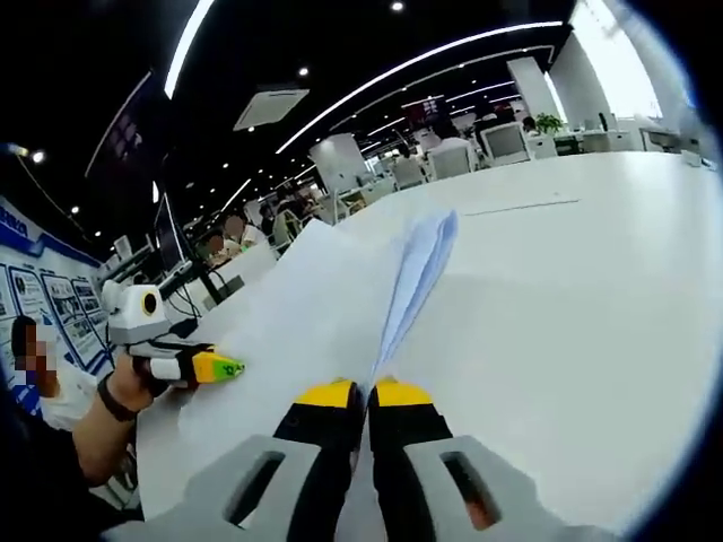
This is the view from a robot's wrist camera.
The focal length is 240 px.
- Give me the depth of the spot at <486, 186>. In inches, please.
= 20.2
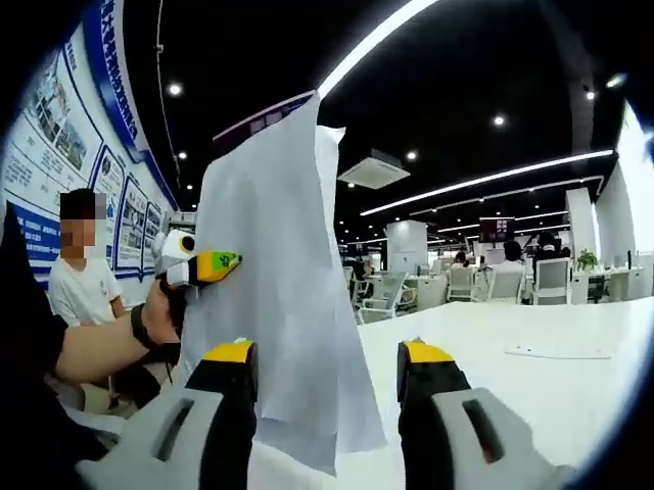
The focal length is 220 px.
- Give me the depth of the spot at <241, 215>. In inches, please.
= 7.5
